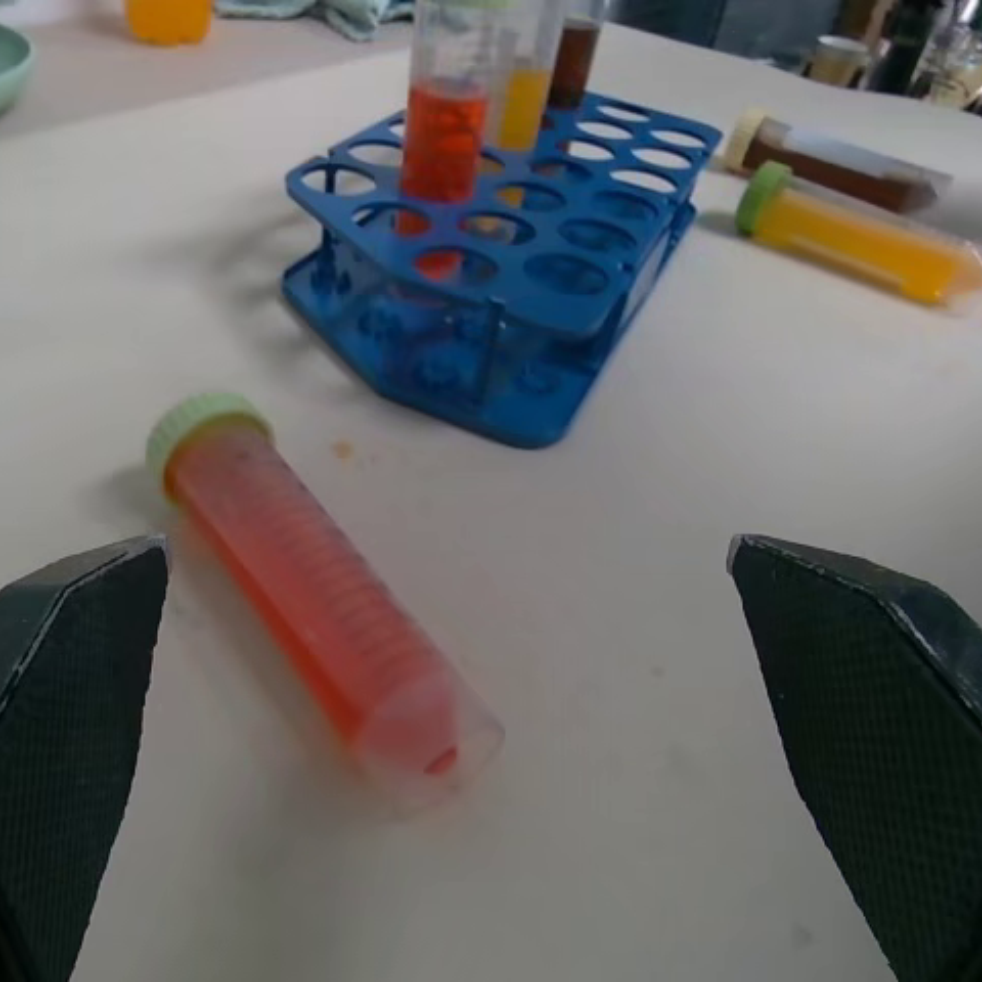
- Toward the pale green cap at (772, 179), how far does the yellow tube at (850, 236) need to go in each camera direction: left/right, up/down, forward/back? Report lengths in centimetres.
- 3.2 centimeters to the left, 3.1 centimeters up and 1.0 centimeters forward
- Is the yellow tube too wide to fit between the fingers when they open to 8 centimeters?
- nope
